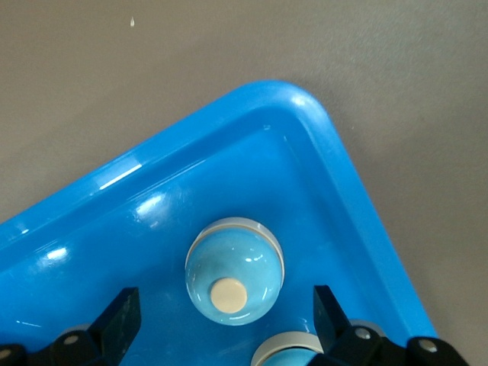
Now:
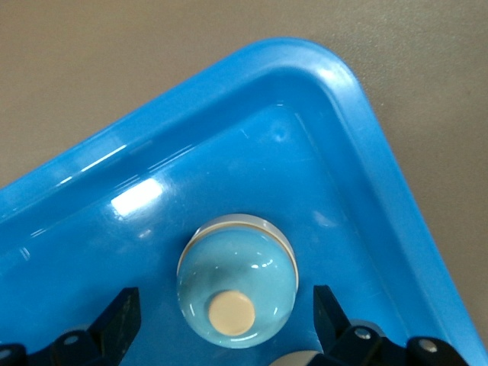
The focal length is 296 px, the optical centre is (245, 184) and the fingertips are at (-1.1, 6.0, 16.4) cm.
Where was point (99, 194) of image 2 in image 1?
[120, 201]
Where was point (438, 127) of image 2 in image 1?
[399, 146]
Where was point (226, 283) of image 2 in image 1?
[225, 272]
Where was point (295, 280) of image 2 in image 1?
[282, 271]
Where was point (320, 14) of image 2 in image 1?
[301, 55]
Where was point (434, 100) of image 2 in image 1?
[394, 124]
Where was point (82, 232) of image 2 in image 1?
[107, 232]
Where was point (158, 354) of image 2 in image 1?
[169, 333]
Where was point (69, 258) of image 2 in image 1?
[96, 254]
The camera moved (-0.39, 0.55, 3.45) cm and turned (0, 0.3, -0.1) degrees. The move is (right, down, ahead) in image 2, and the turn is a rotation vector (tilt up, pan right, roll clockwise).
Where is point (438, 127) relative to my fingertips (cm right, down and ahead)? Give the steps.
Match in image 1: (399, 146)
Lens distortion: small
Without the rotation = (399, 146) rotated by (0, -0.3, 0.1) degrees = (397, 146)
Shift in x = 397 − 438 = -41 px
Pixels from centre = 397 − 245 = 152 px
Depth = (focal length × move right − pixels from centre × move ahead) / shift = (296 × (-0.39) − 152 × 3.45) / (-41) = (-115.44 − 524.4) / (-41) = -639.84 / (-41) = 15.6 cm
Right of the camera = (x − centre x) × depth / focal length = (438 − 245) × 15.6 / 296 = 10.2 cm
Down from the camera = (y − centre y) × depth / focal length = (127 − 184) × 15.6 / 296 = -3.0 cm
From the fingertips = (right, down, depth) − fingertips = (10.2, -3.0, 15.6) − (-1.1, 6.0, 16.4) = (11.3, -9.0, -0.8) cm
If I closed now, would that point be between the fingertips? no
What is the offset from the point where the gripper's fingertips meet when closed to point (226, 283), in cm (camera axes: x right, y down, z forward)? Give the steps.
Match in image 1: (225, 272)
Lens distortion: small
Without the rotation = (225, 272) rotated by (0, -0.3, 0.1) degrees = (223, 272)
Shift in y = 272 − 283 = -11 px
Pixels from centre = 272 − 184 = 88 px
Depth = (focal length × move down − pixels from centre × move ahead) / shift = (296 × 0.55 − 88 × 3.45) / (-11) = (162.8 − 303.6) / (-11) = -140.8 / (-11) = 12.8 cm
Right of the camera = (x − centre x) × depth / focal length = (226 − 245) × 12.8 / 296 = -0.8 cm
Down from the camera = (y − centre y) × depth / focal length = (283 − 184) × 12.8 / 296 = 4.3 cm
From the fingertips = (right, down, depth) − fingertips = (-0.8, 4.3, 12.8) − (-1.1, 6.0, 16.4) = (0.3, -1.7, -3.6) cm
If I closed now, would that point be between the fingertips? no
